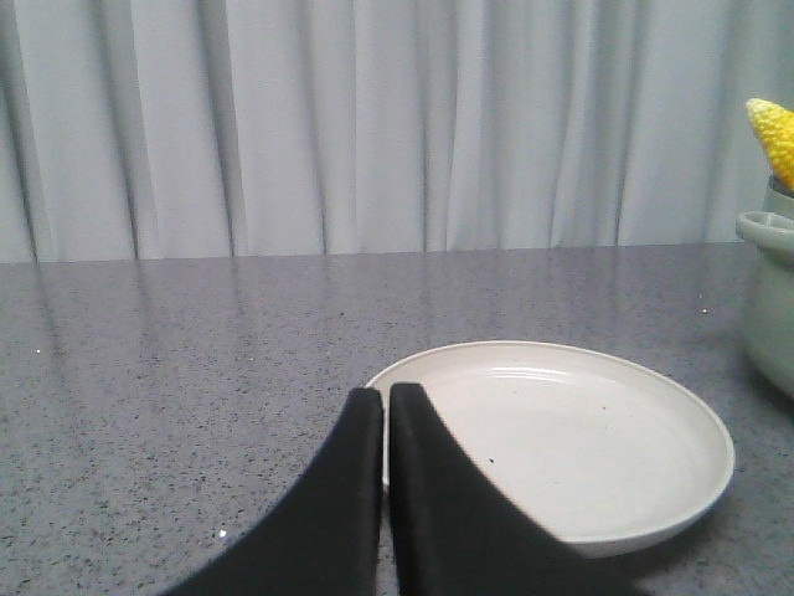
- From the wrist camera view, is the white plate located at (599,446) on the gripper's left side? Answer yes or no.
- no
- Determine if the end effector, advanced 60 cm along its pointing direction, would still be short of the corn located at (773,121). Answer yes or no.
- no
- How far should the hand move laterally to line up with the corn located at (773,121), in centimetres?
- The side-to-side move that centers the gripper on the corn located at (773,121) is 24.3 cm right.
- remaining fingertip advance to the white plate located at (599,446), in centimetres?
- Along where the gripper points, the separation between its tips and the white plate located at (599,446) is 17.9 cm.
